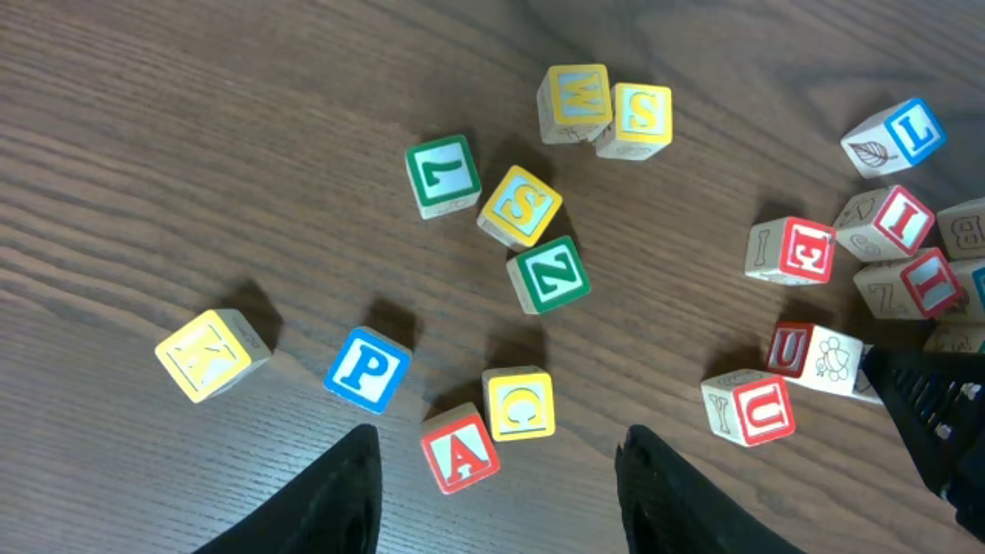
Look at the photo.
### how far is the block in front of gripper along the direction its pointing
(A) 3.9 centimetres (B) 6.2 centimetres (C) 2.4 centimetres (D) 9.9 centimetres
D

### how much do we shift the wrist sideways to center the fingers on the block
I need it in centimeters.
1.6 centimetres to the left

